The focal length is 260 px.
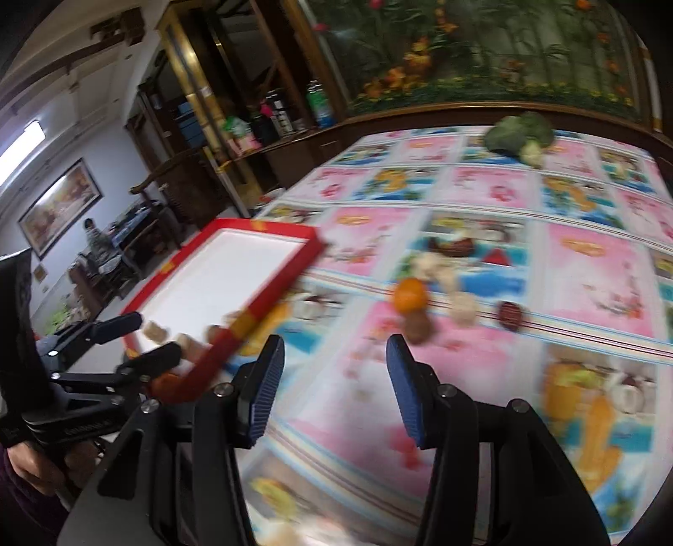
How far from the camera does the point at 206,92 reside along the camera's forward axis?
154.8 centimetres

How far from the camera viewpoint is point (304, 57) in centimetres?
124.9

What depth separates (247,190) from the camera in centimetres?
217.4

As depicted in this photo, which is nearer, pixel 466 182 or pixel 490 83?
pixel 466 182

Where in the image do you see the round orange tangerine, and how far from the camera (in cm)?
(409, 295), 18.2 cm

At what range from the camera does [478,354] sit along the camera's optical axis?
15.0 cm

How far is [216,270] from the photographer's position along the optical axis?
0.35 m

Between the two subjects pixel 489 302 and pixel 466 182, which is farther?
pixel 466 182

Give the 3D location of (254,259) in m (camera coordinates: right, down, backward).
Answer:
(-0.108, -0.024, -0.341)

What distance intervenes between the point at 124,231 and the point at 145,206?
0.66m

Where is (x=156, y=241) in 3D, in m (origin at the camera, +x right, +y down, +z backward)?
(-2.812, -0.561, -3.384)

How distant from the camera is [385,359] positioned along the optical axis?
0.18m

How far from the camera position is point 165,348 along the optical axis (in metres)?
0.14

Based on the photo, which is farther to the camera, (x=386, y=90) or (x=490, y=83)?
(x=386, y=90)

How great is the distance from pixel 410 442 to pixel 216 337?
18.2cm

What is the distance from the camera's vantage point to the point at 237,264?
34.6 centimetres

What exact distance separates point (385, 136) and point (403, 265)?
51.0 centimetres

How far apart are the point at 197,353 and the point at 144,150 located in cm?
526.3
